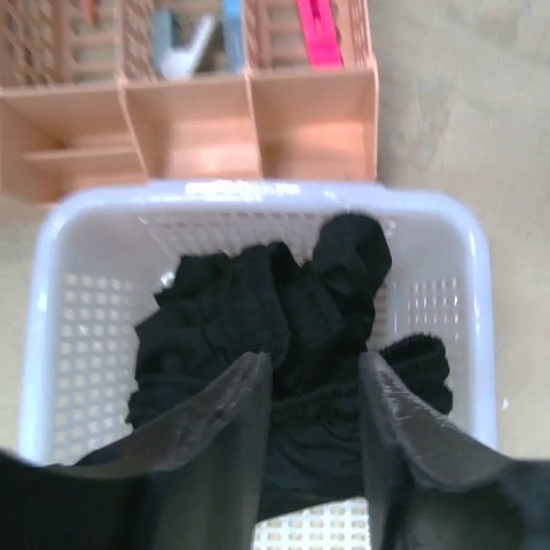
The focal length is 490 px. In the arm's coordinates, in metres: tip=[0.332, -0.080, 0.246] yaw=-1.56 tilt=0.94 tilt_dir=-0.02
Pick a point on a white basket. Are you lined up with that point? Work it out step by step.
White basket: pixel (118, 234)
Going straight down, the gripper lands at: (315, 347)
Error right in the image ≈ -0.125 m
Error up in the image ≈ 0.070 m
Image right, in the arm's axes = (cos(yaw), sin(yaw)) = (cos(-1.56), sin(-1.56)) = (0.011, -1.000)
Image up, in the arm's axes = (-sin(yaw), cos(yaw)) = (1.000, 0.011)
Move = error right × image right + error up × image up = -0.125 × (0.011, -1.000) + 0.070 × (1.000, 0.011) = (0.069, 0.126) m
Goal = tip + move = (0.332, -0.080) + (0.069, 0.126) = (0.401, 0.046) m
Length of the move = √(0.069² + 0.126²) = 0.144 m
Lined up (within 0.02 m)? 0.144 ≥ 0.02, so no
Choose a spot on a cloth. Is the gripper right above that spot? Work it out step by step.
Cloth: pixel (245, 303)
Going straight down, the gripper lands at: (315, 347)
Error right in the image ≈ -0.042 m
Error up in the image ≈ 0.026 m
Image right, in the arm's axes = (cos(yaw), sin(yaw)) = (cos(-1.56), sin(-1.56)) = (0.011, -1.000)
Image up, in the arm's axes = (-sin(yaw), cos(yaw)) = (1.000, 0.011)
Move = error right × image right + error up × image up = -0.042 × (0.011, -1.000) + 0.026 × (1.000, 0.011) = (0.026, 0.042) m
Goal = tip + move = (0.332, -0.080) + (0.026, 0.042) = (0.358, -0.038) m
Length of the move = √(0.026² + 0.042²) = 0.049 m
Lined up (within 0.02 m)? 0.049 ≥ 0.02, so no
